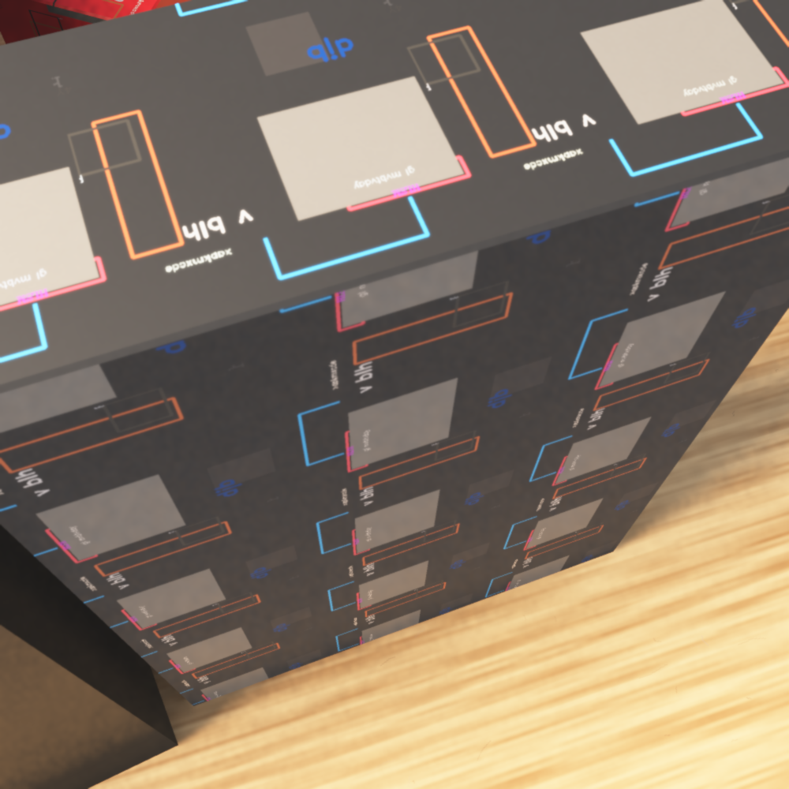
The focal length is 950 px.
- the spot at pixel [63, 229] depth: 13.2 centimeters
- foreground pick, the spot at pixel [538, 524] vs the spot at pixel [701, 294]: the spot at pixel [701, 294]
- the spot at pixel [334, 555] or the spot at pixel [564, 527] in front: the spot at pixel [334, 555]
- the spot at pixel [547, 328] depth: 16.2 centimeters
